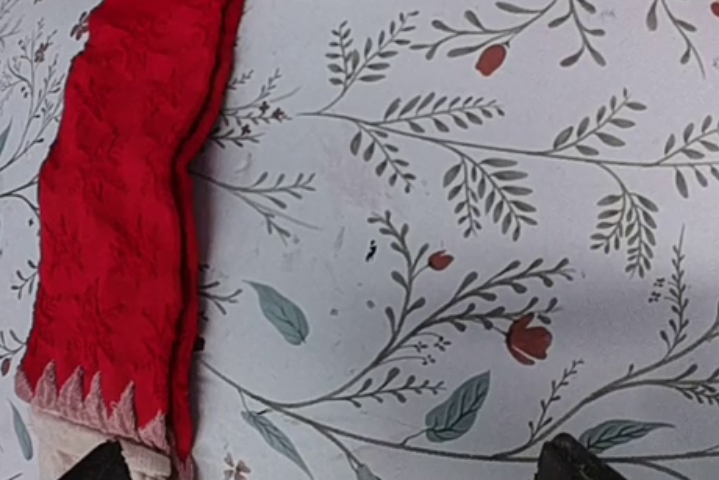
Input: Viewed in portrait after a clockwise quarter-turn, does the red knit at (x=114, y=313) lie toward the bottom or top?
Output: Top
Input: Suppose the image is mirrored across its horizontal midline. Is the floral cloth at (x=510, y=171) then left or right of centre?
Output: Right
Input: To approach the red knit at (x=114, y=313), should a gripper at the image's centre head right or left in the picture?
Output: Left
